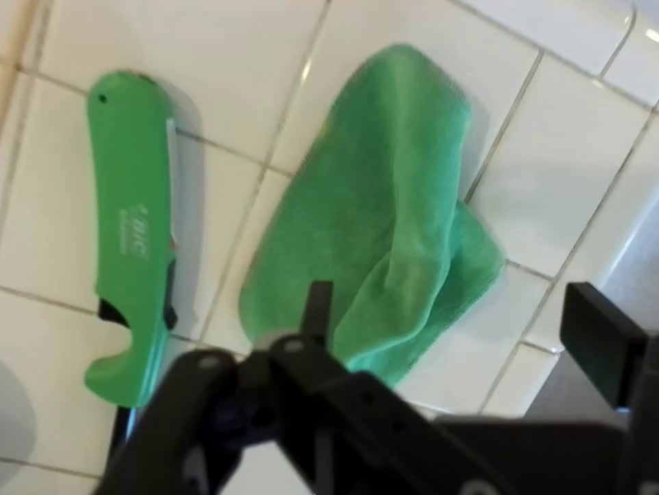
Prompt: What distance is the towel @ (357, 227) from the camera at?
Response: 27.5 cm

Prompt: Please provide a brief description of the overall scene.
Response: A green BIC lighter and a green cloth lie next to each other on a white tiled counter. Part of a black gripper is visible along the bottom and right of the view.

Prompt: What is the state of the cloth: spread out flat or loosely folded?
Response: Loosely folded

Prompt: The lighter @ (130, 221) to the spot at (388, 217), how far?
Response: 13.1 cm

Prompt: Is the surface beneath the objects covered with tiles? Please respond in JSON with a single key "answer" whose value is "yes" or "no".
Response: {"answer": "yes"}

